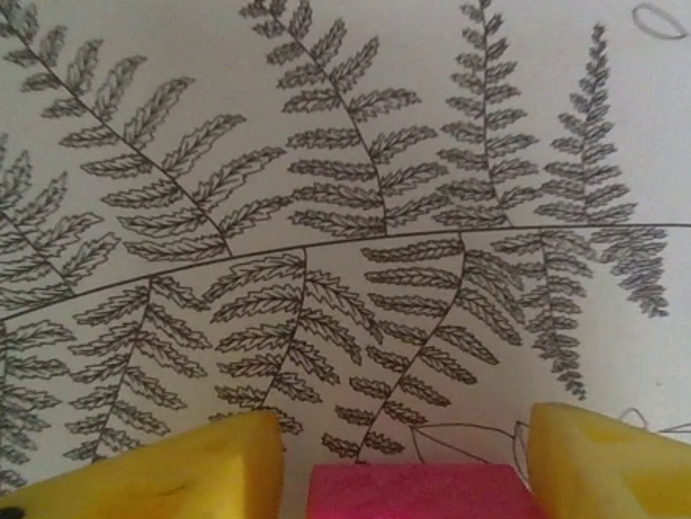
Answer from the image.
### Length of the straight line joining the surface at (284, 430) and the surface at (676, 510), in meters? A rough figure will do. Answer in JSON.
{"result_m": 0.06}

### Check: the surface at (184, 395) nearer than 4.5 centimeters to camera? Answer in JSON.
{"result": false}

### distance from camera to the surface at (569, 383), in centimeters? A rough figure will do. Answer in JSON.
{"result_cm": 10}

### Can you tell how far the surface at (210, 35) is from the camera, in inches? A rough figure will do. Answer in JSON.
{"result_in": 4}

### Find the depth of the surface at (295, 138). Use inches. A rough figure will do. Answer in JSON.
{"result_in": 4}

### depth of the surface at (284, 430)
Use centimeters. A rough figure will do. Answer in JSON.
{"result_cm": 10}

